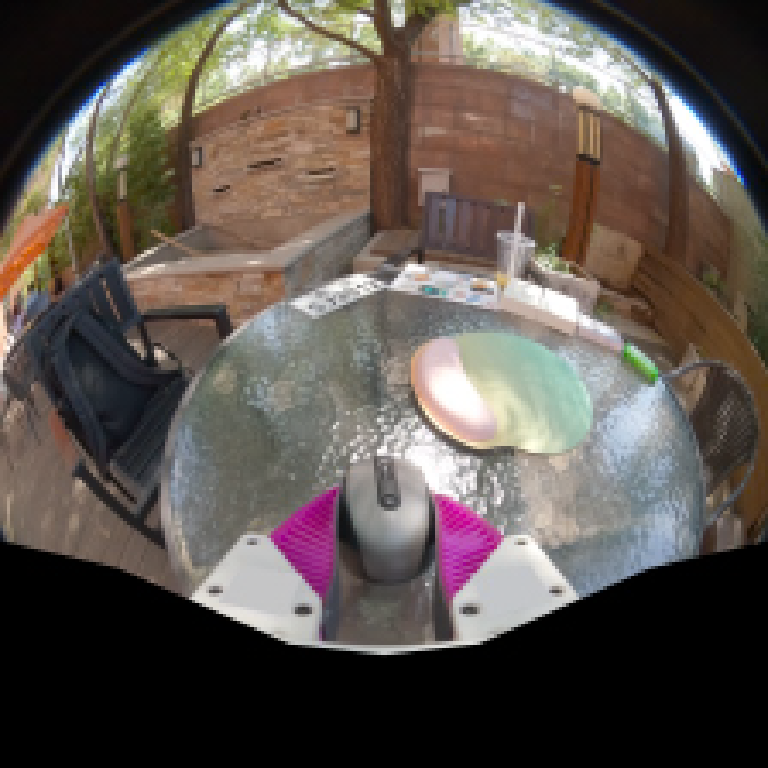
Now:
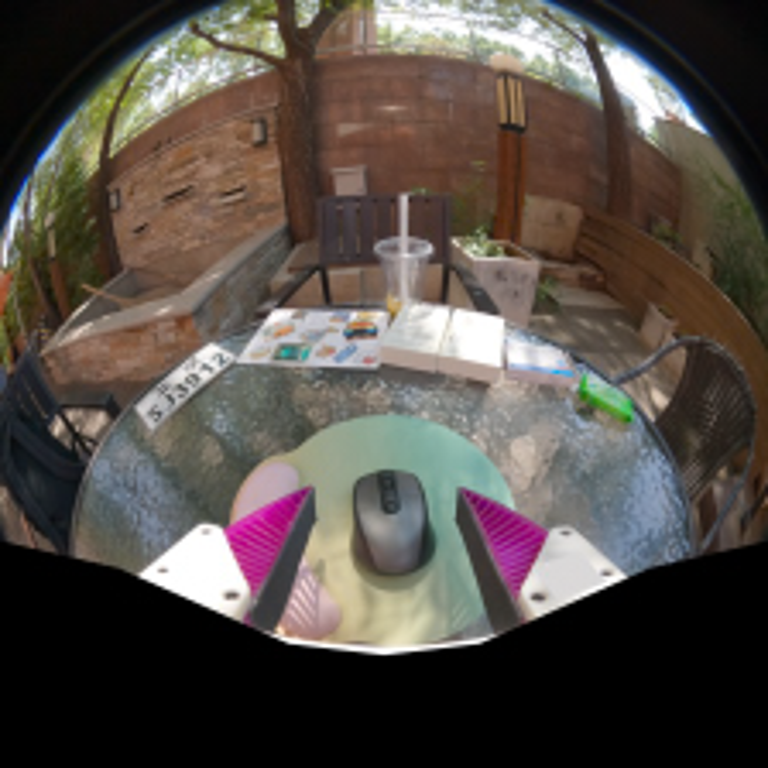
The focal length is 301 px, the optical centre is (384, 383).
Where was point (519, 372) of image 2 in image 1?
[586, 331]
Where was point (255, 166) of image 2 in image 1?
[346, 151]
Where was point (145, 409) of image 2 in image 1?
[303, 304]
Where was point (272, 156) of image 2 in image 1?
[364, 145]
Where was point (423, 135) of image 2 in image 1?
[506, 151]
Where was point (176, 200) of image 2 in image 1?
[262, 169]
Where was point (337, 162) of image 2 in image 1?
[424, 162]
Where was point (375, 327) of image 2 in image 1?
[491, 288]
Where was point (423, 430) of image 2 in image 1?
[532, 345]
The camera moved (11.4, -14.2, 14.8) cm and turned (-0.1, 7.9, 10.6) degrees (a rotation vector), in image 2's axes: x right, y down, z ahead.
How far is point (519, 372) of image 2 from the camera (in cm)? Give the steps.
Match in image 1: (586, 331)
Lens distortion: too large to triangulate
Depth by eye: about 35.2 cm
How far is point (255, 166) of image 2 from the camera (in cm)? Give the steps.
Match in image 1: (346, 151)
Lens distortion: too large to triangulate
Depth by eye: about 215.5 cm
